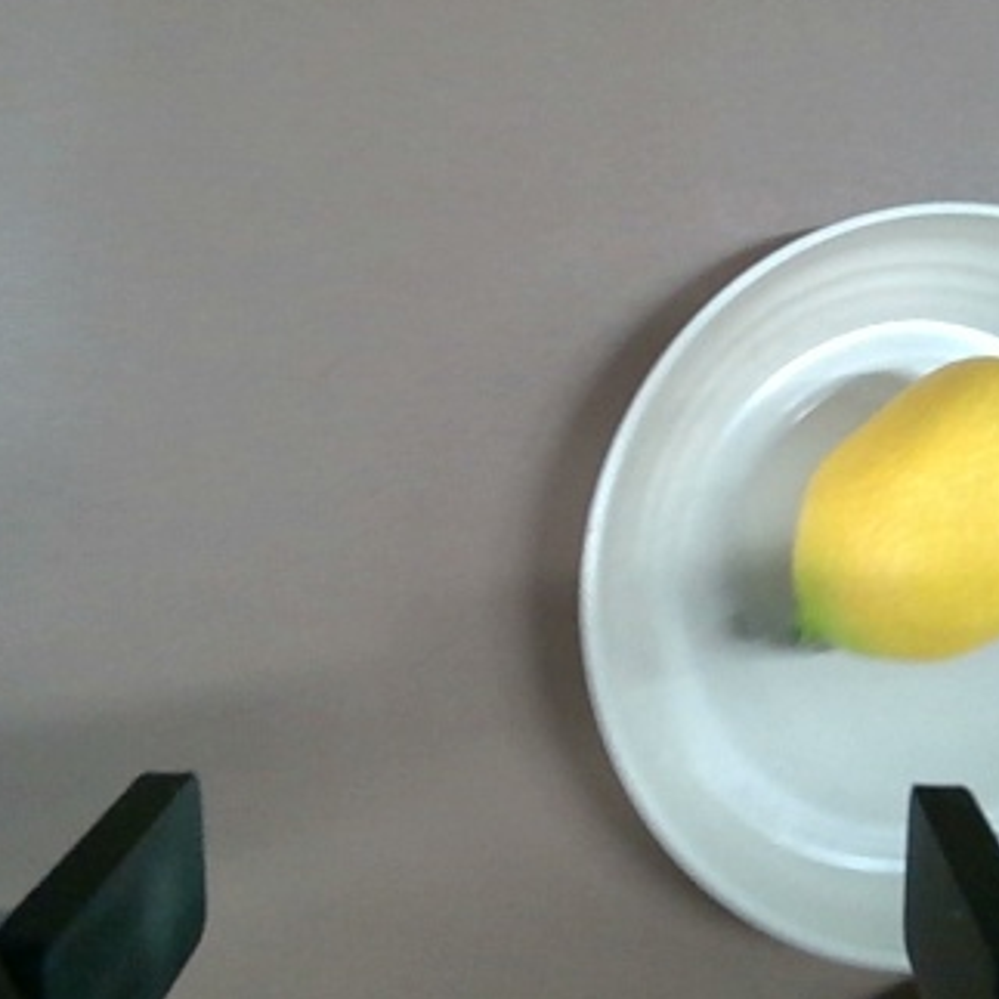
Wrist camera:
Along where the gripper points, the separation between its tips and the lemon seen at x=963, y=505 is 10 cm.
